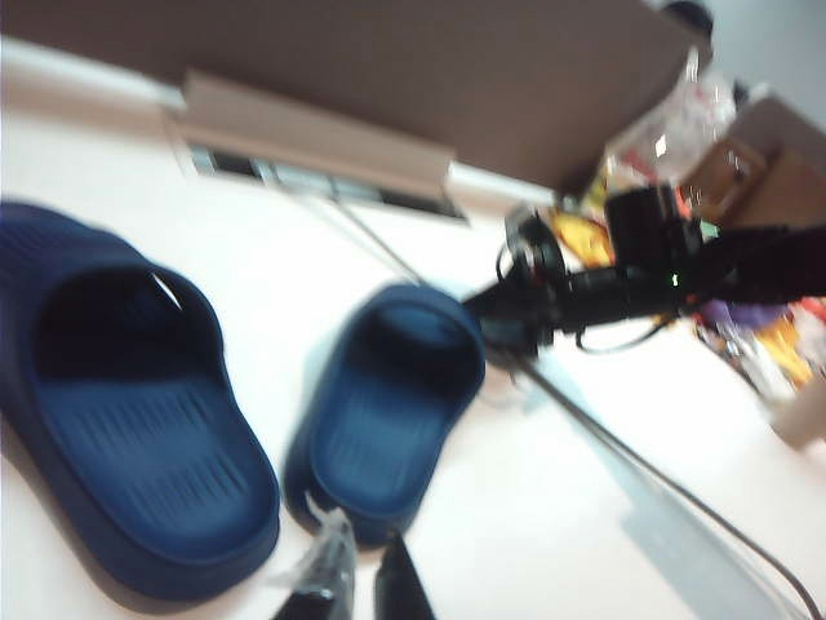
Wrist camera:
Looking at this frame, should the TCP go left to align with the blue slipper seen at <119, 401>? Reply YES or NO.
YES
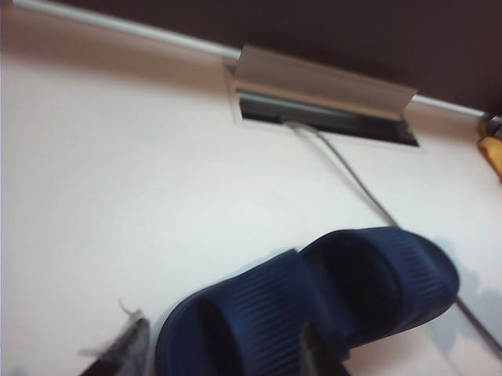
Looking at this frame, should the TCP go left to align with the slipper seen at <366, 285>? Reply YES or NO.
NO
